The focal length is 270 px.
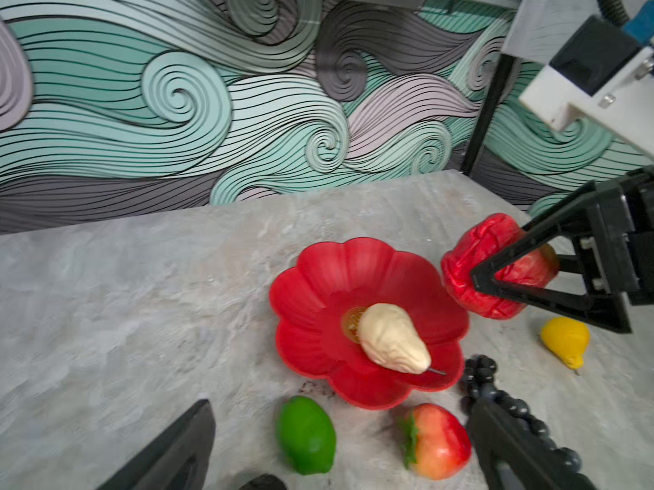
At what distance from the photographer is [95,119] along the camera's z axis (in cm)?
47.7

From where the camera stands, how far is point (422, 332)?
36.7 cm

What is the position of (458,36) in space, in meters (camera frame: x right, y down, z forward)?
(0.309, -0.454, 0.634)

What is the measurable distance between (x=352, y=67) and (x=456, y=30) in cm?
26.7

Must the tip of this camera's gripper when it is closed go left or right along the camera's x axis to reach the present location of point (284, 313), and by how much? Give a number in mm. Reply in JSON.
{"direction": "left", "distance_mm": 57}

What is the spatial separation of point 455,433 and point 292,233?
1.280ft

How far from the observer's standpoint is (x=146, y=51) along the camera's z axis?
1.501 ft

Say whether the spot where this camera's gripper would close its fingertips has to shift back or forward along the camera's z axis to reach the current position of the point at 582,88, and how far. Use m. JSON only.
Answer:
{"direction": "forward", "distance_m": 0.050}

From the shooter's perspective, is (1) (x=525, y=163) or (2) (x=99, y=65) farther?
(1) (x=525, y=163)

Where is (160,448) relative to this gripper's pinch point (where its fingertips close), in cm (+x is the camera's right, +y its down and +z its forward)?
(-4.7, -0.5, -2.2)

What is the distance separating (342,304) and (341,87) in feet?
1.462

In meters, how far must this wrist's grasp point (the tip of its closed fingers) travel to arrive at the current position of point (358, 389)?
0.218

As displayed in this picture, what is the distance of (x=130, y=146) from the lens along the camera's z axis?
514mm

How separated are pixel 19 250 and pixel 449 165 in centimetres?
98.6

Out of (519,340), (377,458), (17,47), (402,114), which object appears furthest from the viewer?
(402,114)

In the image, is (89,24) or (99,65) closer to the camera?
(89,24)

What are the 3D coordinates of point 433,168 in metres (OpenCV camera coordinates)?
(0.330, -0.218, 0.833)

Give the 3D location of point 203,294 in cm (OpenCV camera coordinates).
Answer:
(-17.9, 6.8, 41.3)

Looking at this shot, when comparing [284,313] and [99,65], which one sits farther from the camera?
[99,65]

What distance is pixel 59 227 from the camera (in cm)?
53.6

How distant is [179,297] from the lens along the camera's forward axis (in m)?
0.407

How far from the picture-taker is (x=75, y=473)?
0.252 meters

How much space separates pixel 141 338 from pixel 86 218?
32.6cm

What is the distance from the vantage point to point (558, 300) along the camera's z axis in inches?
5.87

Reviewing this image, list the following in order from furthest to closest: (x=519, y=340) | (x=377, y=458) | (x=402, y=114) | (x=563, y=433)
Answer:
(x=402, y=114)
(x=519, y=340)
(x=563, y=433)
(x=377, y=458)

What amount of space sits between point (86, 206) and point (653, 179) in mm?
726

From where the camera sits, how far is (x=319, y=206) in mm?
618
